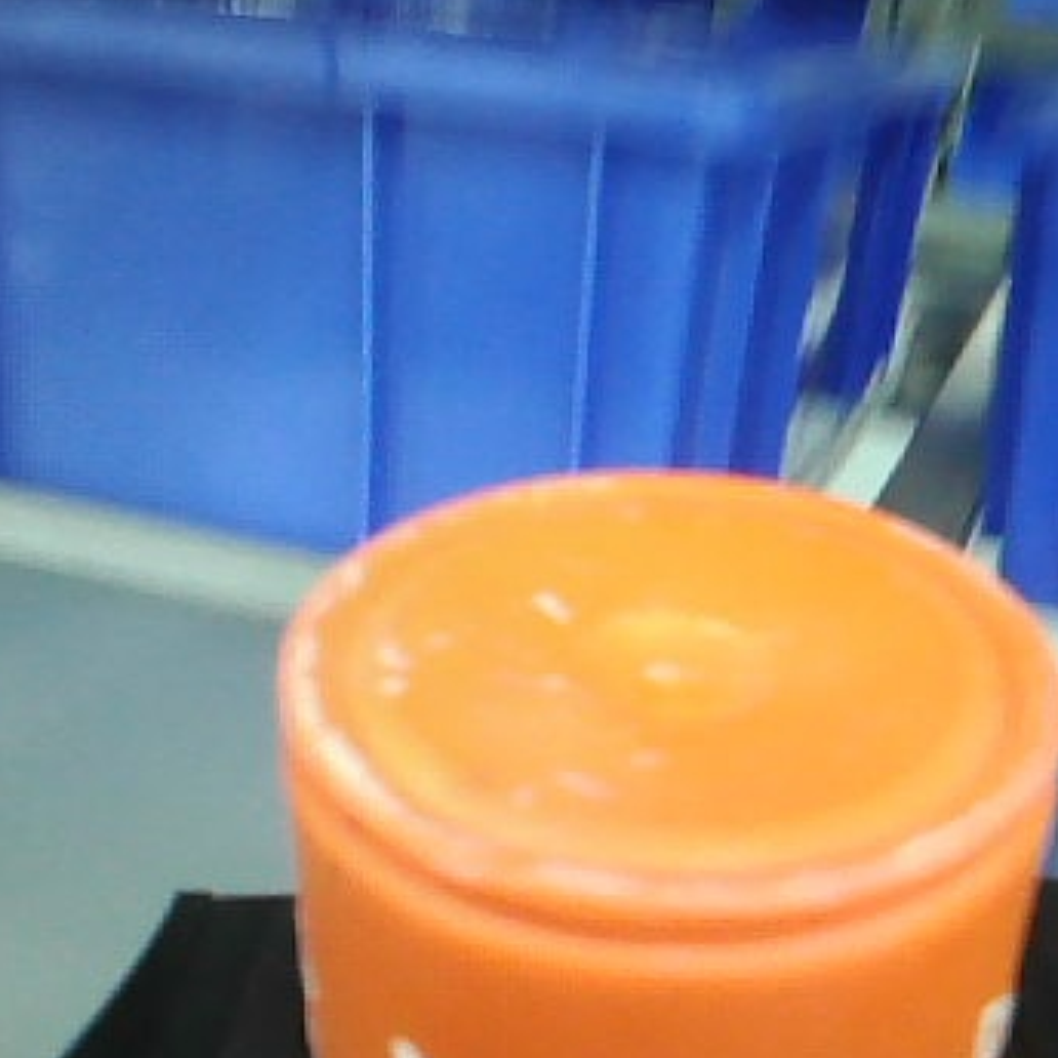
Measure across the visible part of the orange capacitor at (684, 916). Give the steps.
Real size ≈ 4.0 cm
Opposite edges: (299, 916), (1031, 916)
Size in the image = 1031 - 299 = 732 px
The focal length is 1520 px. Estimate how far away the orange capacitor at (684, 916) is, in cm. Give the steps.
Depth = focal length · real size / size in the image = 1520 · 4.0 / 732 = 8.3 cm
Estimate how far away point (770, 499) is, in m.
0.104
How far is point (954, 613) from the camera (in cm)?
9.2
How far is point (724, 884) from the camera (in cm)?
6.9
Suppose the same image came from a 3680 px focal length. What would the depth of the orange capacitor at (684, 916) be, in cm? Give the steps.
Depth = focal length · real size / size in the image = 3680 · 4.0 / 732 = 20.1 cm
